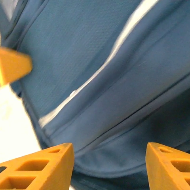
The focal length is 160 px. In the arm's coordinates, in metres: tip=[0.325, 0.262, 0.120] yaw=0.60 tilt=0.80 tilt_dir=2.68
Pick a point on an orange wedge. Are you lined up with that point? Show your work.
Orange wedge: at (8, 64)
Spot straight below the gripper: (131, 144)
Gap right in the image ~ -0.111 m
Gap up in the image ~ 0.075 m
Image right, in the arm's axes = (cos(yaw), sin(yaw)) = (cos(0.60), sin(0.60)) = (0.825, 0.565)
Image up, in the arm's axes = (-sin(yaw), cos(yaw)) = (-0.565, 0.825)
Move = gap right * image right + gap up * image up = -0.111 * (0.825, 0.565) + 0.075 * (-0.565, 0.825) = (-0.134, -0.001) m
Target = tip + move = (0.325, 0.262) + (-0.134, -0.001) = (0.191, 0.261) m
Length of the move = sqrt((-0.134)**2 + (-0.001)**2) = 0.134 m
Lined up (within 0.02 m)? 0.134 >= 0.02, so no
